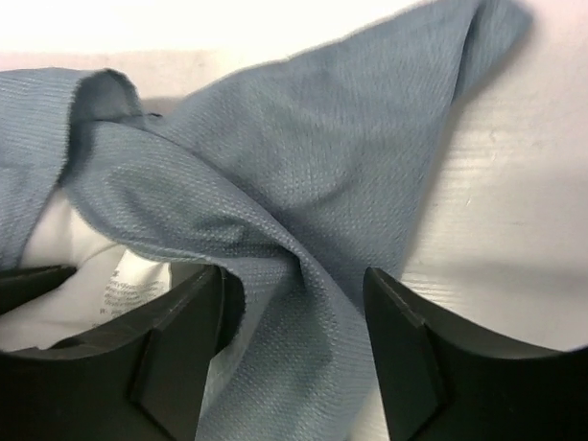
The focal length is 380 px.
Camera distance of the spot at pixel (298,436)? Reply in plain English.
Depth: 156 millimetres.
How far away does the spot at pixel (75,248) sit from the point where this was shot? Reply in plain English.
It's roughly 195 millimetres from the lens.
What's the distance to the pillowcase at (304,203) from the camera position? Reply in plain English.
Somewhere near 173 millimetres.
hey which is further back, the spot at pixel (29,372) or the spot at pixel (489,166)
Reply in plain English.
The spot at pixel (489,166) is the farther one.
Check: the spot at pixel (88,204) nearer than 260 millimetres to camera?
Yes
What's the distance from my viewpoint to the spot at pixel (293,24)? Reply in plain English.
I'd estimate 215 millimetres.
